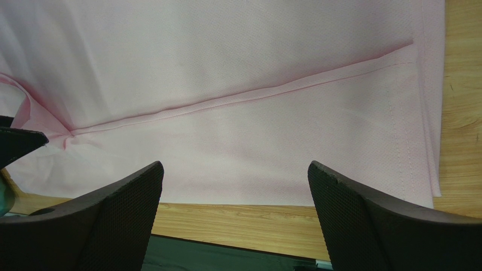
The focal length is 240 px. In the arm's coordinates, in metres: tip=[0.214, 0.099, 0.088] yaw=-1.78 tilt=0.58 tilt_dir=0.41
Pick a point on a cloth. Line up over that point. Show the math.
Cloth: pixel (235, 89)
Spot straight below the gripper: (268, 120)
Error right in the picture ~ -0.032 m
Error up in the picture ~ 0.025 m
Picture right, in the arm's axes = (cos(yaw), sin(yaw)) = (cos(-1.78), sin(-1.78)) = (-0.208, -0.978)
Picture up, in the arm's axes = (-sin(yaw), cos(yaw)) = (0.978, -0.208)
Move = error right * picture right + error up * picture up = -0.032 * (-0.208, -0.978) + 0.025 * (0.978, -0.208) = (0.031, 0.026) m
New position = tip + move = (0.214, 0.099) + (0.031, 0.026) = (0.245, 0.125) m
Length of the move = sqrt(0.031**2 + 0.026**2) = 0.040 m
Lined up to begin with (within 0.02 m)? 0.040 >= 0.02, so no
